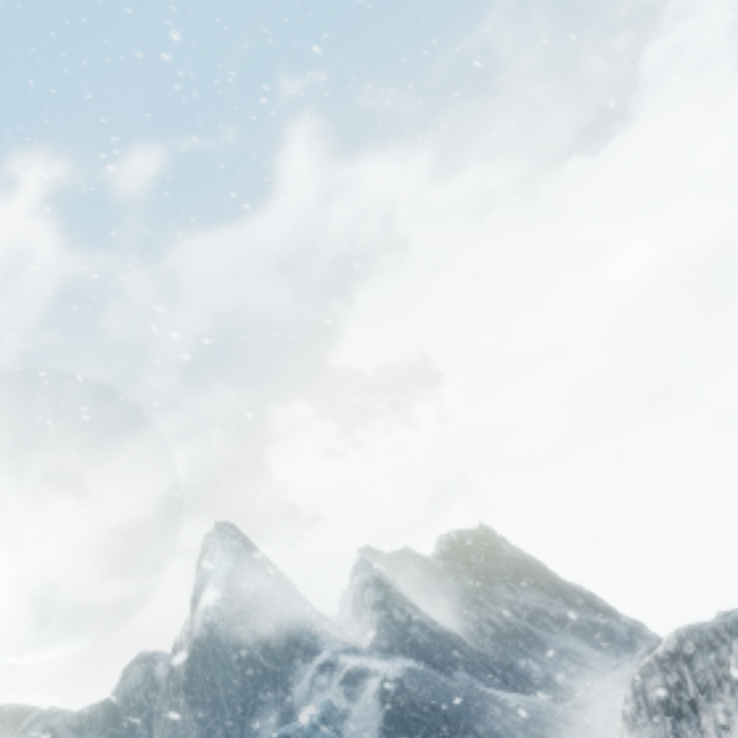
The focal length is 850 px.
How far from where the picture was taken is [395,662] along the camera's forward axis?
65.9m

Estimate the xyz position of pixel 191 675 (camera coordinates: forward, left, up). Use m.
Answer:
(73.31, 16.50, -28.99)

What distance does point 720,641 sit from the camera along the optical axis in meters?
35.2

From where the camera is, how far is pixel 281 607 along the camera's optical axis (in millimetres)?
76098

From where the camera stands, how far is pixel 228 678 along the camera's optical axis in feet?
237

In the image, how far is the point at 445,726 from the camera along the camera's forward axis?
55279 mm

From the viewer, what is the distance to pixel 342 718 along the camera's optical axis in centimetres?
5996

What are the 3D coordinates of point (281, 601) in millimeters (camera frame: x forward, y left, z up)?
(76956, 8567, -22577)

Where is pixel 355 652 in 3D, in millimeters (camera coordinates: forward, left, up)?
(67573, 1490, -23755)

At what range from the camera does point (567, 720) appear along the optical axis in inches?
2452

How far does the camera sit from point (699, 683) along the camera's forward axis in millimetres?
34601

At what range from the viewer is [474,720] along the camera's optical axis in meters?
56.2
